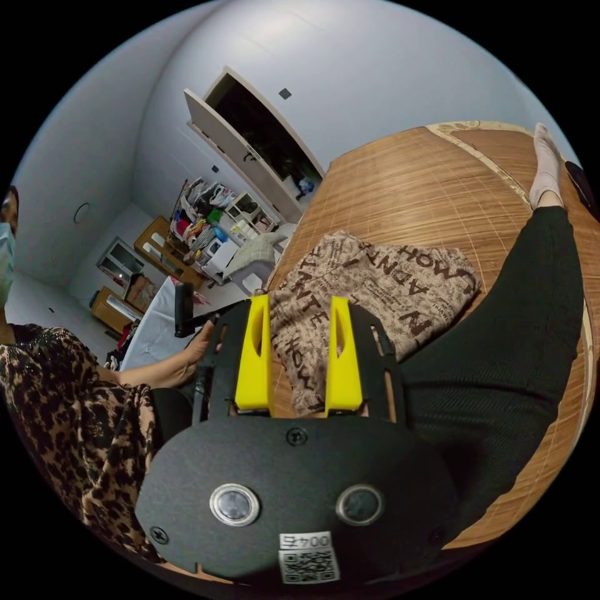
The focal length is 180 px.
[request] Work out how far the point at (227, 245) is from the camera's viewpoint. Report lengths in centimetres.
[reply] About 301.5 cm from the camera.
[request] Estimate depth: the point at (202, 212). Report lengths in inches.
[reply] Somewhere near 107.8 in.
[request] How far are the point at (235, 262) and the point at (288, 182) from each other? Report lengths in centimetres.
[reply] They're about 317.1 cm apart.
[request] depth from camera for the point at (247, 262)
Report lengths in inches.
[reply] The point at (247, 262) sits about 46.3 in away.
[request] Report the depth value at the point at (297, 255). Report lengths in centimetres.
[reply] The depth is 63.4 cm.
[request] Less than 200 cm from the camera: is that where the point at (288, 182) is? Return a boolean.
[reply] false
